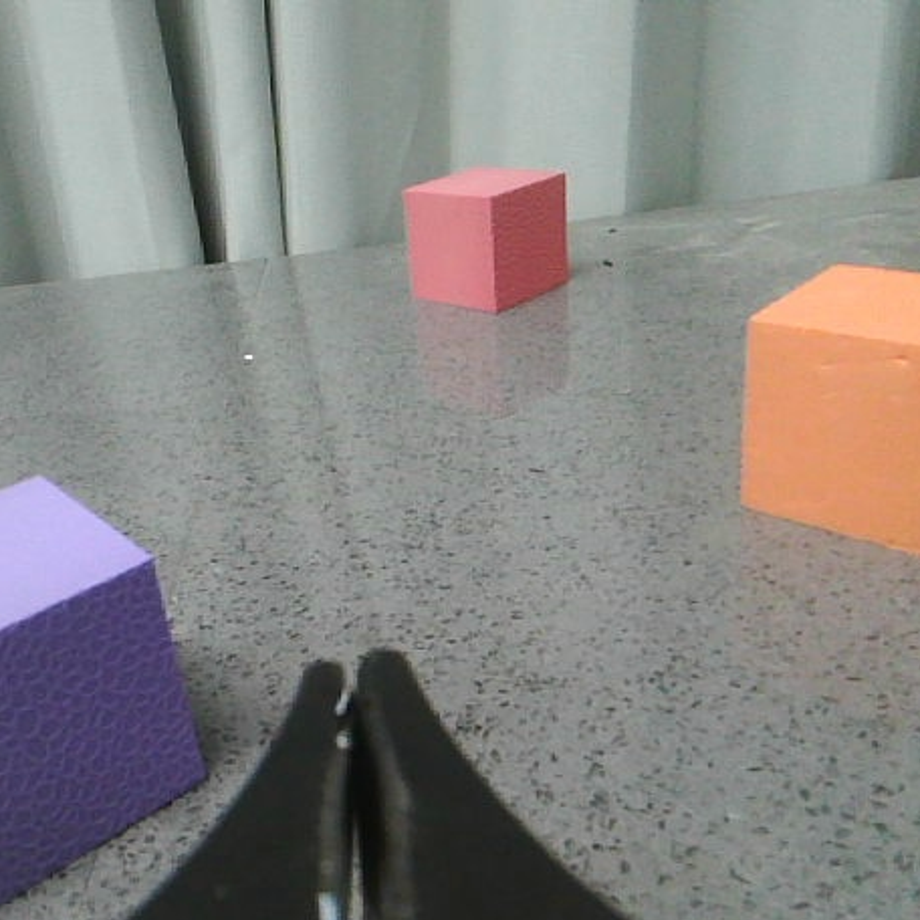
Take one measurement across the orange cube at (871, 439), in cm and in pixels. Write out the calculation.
Physical span ≈ 8.3 cm
Endpoints: (866, 537), (880, 269)
Span in pixels = √((880 − 866)² + (537 − 269)²) = 268 px
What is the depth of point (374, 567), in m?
0.306
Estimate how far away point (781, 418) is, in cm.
29.1
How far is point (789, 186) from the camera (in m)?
0.690
